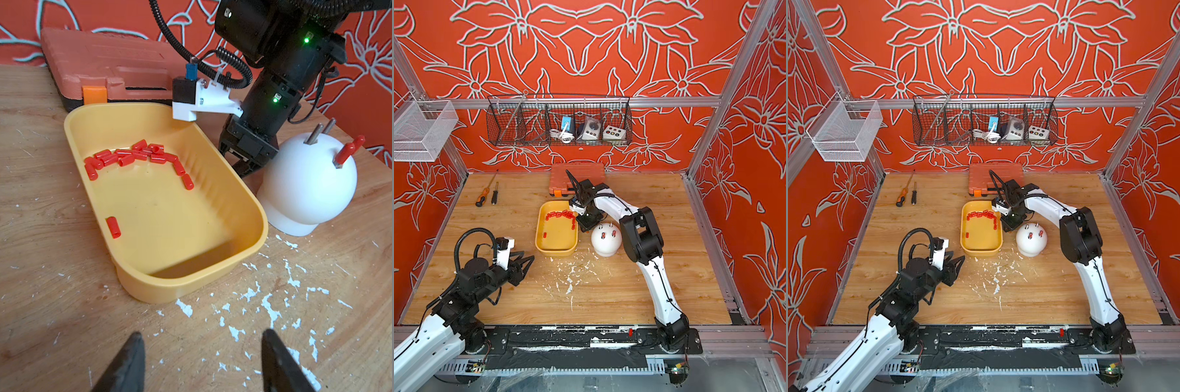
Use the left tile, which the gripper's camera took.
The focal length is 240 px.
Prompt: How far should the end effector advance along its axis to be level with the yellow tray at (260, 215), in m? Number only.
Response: 0.170

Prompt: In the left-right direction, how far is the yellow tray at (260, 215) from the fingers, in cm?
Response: 6.5 to the right

